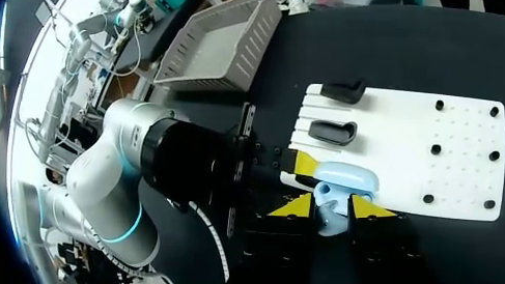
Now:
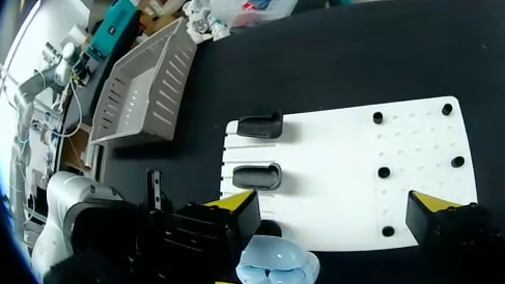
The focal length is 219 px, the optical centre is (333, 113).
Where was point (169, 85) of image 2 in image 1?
[254, 43]
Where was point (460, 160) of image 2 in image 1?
[496, 155]
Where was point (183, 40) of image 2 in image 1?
[271, 7]
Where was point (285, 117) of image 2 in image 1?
[366, 88]
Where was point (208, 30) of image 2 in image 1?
[286, 2]
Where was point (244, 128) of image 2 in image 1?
[327, 90]
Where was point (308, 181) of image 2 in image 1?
[373, 144]
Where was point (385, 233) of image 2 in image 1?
[425, 200]
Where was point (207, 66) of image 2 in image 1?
[288, 34]
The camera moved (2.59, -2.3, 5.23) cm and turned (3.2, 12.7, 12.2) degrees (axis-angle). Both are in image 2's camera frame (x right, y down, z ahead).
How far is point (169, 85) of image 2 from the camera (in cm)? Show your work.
Match in image 1: (254, 43)
Lens distortion: too large to triangulate
Depth: about 30.5 cm
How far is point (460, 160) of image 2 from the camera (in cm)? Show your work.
Match in image 1: (496, 155)
Lens distortion: too large to triangulate
Depth: about 19.5 cm
